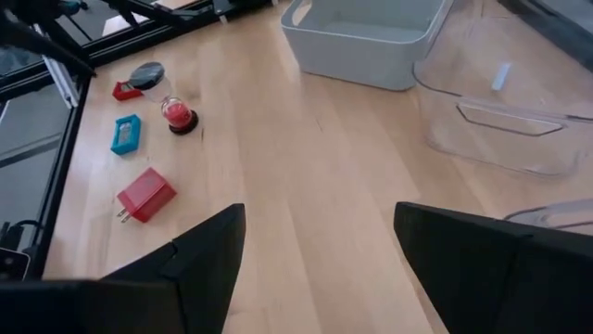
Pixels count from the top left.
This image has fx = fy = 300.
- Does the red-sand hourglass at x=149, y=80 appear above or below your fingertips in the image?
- above
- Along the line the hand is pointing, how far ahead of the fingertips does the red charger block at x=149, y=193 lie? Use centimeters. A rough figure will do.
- 24cm
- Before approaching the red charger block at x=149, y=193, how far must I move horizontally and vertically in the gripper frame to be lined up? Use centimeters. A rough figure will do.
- 19cm left, 11cm down
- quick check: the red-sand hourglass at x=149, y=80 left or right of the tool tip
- left
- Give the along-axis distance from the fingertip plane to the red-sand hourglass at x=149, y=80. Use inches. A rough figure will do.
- 11in
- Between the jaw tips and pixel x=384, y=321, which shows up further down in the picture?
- pixel x=384, y=321
